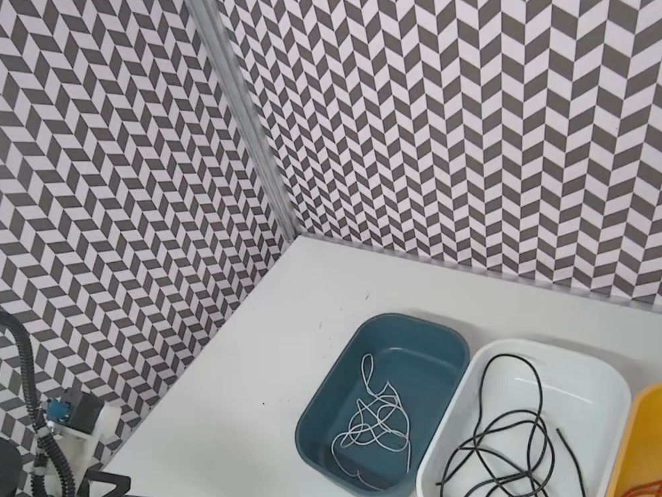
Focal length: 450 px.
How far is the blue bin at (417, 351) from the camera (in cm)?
61.7
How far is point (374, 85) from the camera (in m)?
0.633
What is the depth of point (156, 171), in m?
0.751
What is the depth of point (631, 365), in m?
0.569
